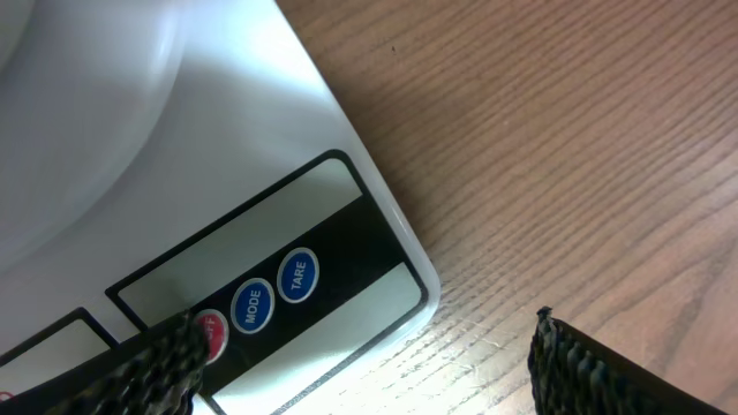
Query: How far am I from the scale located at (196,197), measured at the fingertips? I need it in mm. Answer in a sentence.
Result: Measured from the fingertips, the scale located at (196,197) is 56 mm away.
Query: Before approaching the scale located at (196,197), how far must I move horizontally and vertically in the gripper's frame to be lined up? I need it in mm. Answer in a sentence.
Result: To line the gripper up with the scale located at (196,197) in its own frame, it should move 42 mm to the left and 34 mm up.
